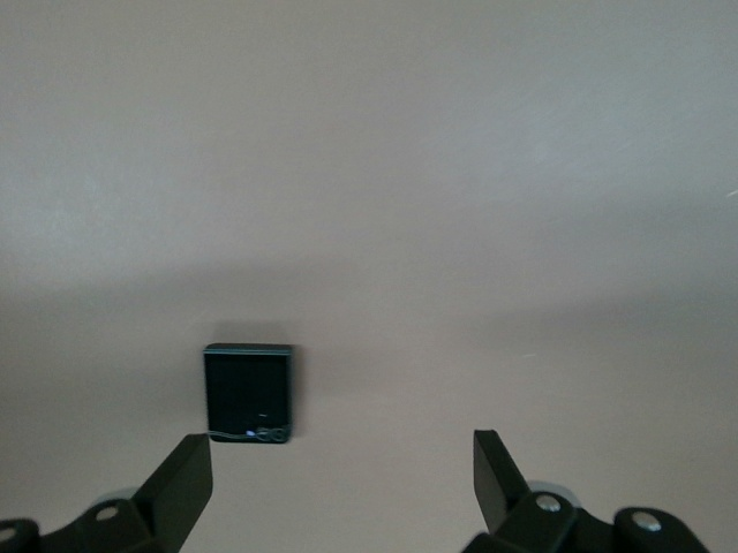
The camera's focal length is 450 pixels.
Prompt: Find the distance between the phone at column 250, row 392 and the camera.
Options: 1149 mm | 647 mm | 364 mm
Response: 364 mm

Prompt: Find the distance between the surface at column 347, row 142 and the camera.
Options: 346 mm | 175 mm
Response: 346 mm

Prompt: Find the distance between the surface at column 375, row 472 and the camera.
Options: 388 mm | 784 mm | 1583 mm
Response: 388 mm

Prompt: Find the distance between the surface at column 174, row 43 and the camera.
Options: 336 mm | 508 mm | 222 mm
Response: 336 mm

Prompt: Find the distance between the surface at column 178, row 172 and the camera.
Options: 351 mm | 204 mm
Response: 351 mm

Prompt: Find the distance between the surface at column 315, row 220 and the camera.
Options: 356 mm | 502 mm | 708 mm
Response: 356 mm

